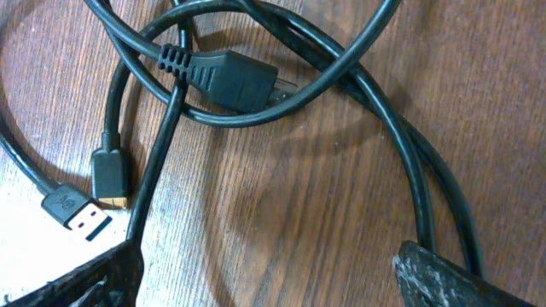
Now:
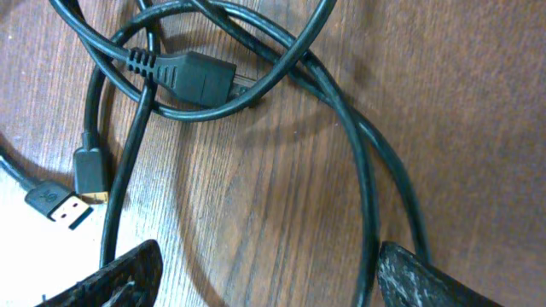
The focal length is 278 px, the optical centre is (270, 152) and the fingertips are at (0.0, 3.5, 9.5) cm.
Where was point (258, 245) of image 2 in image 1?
[290, 264]
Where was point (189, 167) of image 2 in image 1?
[218, 176]
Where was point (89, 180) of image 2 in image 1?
[107, 184]
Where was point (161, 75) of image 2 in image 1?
[196, 76]
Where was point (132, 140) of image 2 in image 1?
[159, 145]
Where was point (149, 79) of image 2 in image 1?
[182, 79]
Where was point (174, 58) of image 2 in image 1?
[211, 57]
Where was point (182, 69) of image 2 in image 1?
[219, 70]
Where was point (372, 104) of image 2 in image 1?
[424, 116]
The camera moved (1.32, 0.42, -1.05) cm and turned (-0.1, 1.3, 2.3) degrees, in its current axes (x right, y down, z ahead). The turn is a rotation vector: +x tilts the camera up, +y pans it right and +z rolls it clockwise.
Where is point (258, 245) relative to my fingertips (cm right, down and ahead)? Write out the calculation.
Match in image 1: (290, 264)
Lens distortion: small
Without the rotation = (290, 264) rotated by (0.1, -1.3, -2.3) degrees = (288, 262)
Parallax in x = 288 - 258 = 30 px
Pixels from centre = 288 - 270 = 18 px
Depth = (focal length * move right - pixels from centre * move ahead) / parallax = (278 * 1.32 - 18 * (-1.05)) / 30 = (366.96 - (-18.9)) / 30 = 385.86 / 30 = 12.9 cm
Right of the camera = (x - centre x) * depth / focal length = (258 - 270) * 12.9 / 278 = -0.6 cm
Down from the camera = (y - centre y) * depth / focal length = (245 - 152) * 12.9 / 278 = 4.3 cm
Offset = (right, down, depth) - fingertips = (-0.6, 4.3, 12.9) - (0.0, 3.5, 9.5) = (-0.6, 0.8, 3.4) cm
Between the fingers? no
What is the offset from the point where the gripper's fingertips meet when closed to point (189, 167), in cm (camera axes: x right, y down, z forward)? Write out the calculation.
Match in image 1: (218, 176)
Lens distortion: small
Without the rotation = (218, 176) rotated by (0.1, -1.3, -2.3) degrees = (212, 178)
Parallax in x = 212 - 189 = 23 px
Pixels from centre = 212 - 270 = -58 px
Depth = (focal length * move right - pixels from centre * move ahead) / parallax = (278 * 1.32 - (-58) * (-1.05)) / 23 = (366.96 - 60.9) / 23 = 306.06 / 23 = 13.3 cm
Right of the camera = (x - centre x) * depth / focal length = (189 - 270) * 13.3 / 278 = -3.9 cm
Down from the camera = (y - centre y) * depth / focal length = (167 - 152) * 13.3 / 278 = 0.7 cm
Offset = (right, down, depth) - fingertips = (-3.9, 0.7, 13.3) - (0.0, 3.5, 9.5) = (-3.9, -2.8, 3.8) cm
Between the fingers? no
